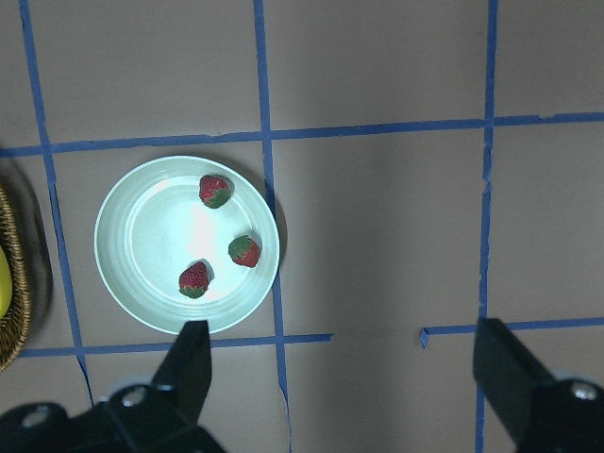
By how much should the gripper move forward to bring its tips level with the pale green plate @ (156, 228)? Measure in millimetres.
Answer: 318 millimetres
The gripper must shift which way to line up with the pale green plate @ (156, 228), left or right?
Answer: left
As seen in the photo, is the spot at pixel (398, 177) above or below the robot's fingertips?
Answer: above
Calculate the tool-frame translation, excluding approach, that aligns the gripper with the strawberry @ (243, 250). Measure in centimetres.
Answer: 8.7 centimetres to the left / 5.1 centimetres down
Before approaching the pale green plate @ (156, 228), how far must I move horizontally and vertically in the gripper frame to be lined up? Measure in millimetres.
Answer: 186 millimetres to the left / 33 millimetres down
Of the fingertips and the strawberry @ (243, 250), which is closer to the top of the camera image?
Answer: the strawberry @ (243, 250)
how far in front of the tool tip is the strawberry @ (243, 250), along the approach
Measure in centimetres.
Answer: 29.7 centimetres
